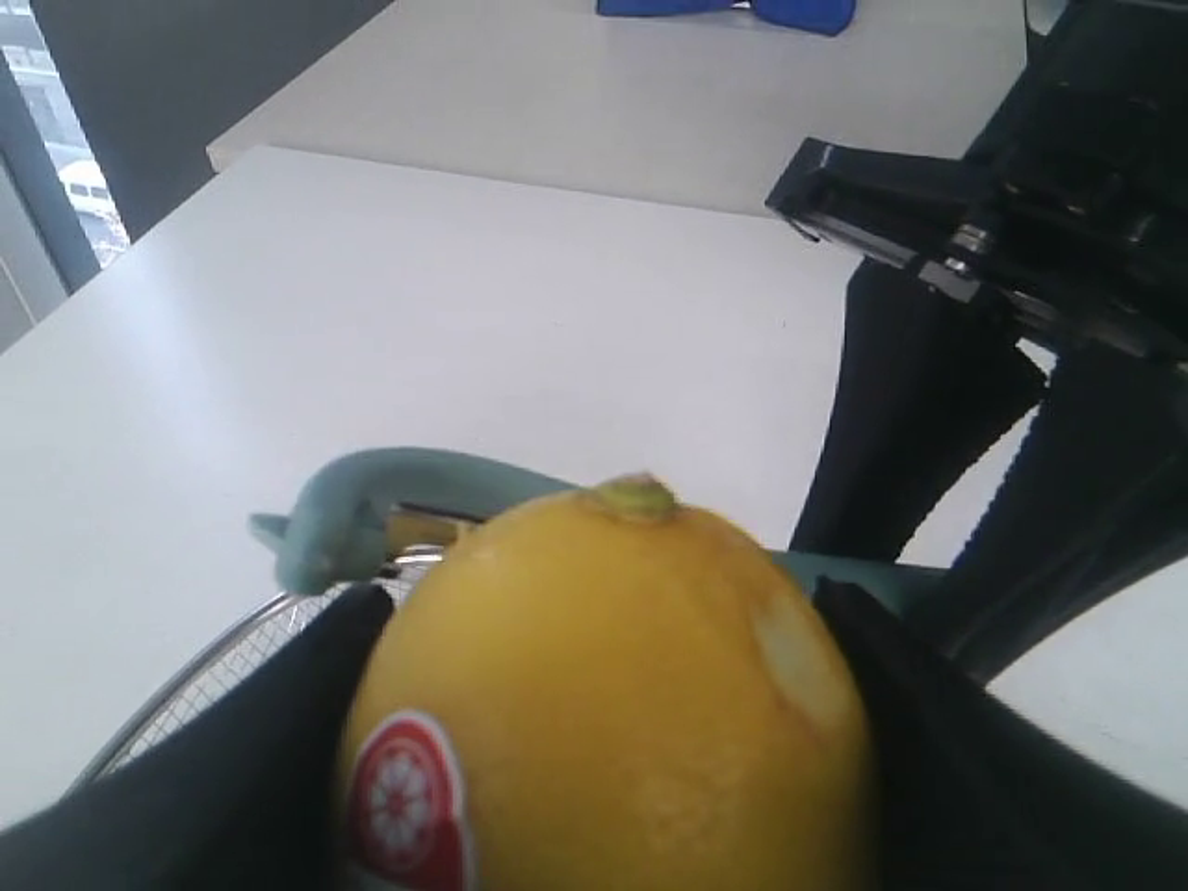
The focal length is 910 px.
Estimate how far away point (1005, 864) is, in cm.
6.6
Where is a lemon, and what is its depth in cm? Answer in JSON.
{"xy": [607, 700], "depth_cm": 8.2}
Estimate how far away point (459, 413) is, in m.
0.504
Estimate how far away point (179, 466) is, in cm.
47.8
